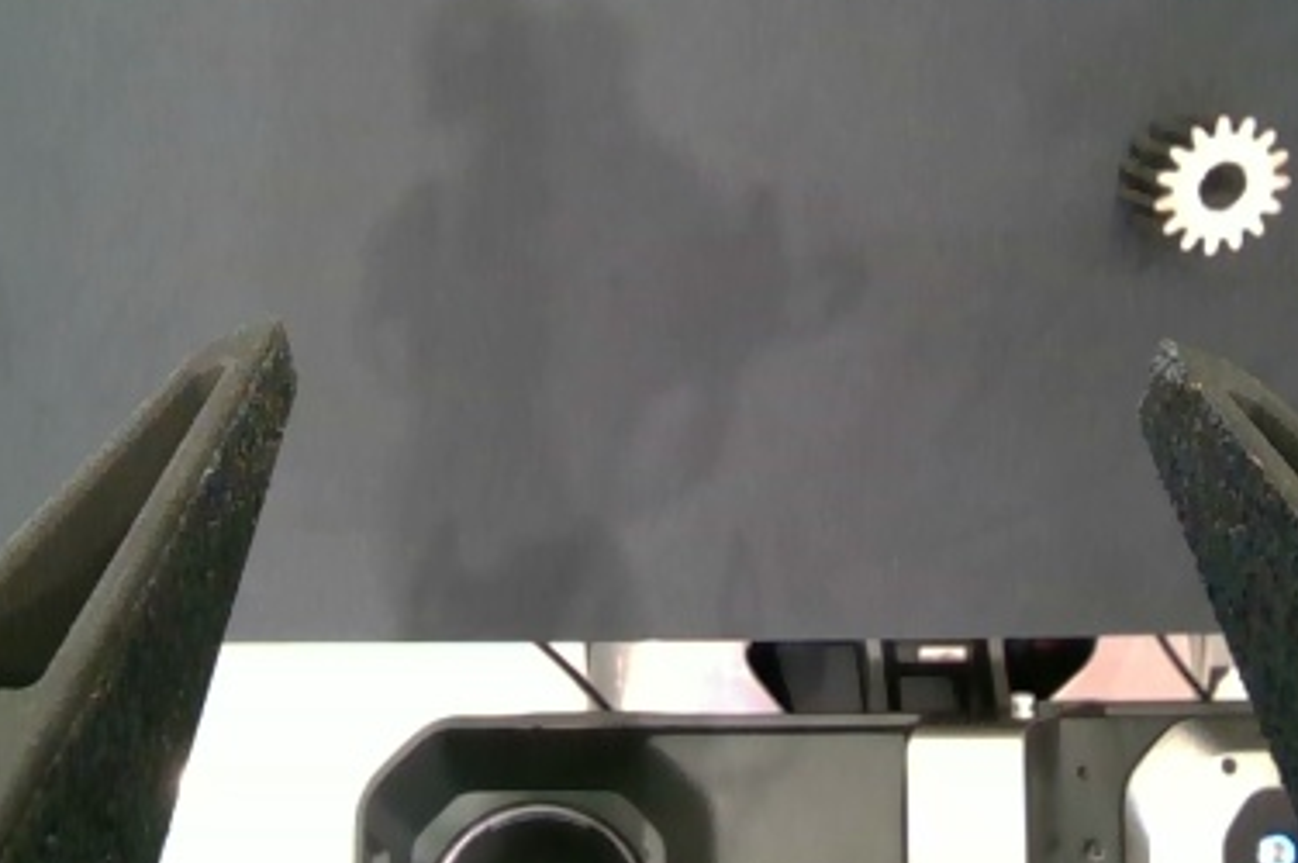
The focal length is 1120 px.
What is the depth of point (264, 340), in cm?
12.0
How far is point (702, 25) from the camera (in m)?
0.343
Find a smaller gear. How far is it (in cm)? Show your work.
Position in the image: (1203, 167)
Endpoints: (1201, 123), (1212, 254)
Size in the image = sqrt((1212 - 1201)^2 + (254 - 123)^2) = 131 px
Real size ≈ 4.1 cm
Distance from the camera = focal length * real size / size in the image = 1120 * 4.1 / 131 = 35.1 cm
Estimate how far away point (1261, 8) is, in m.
0.350
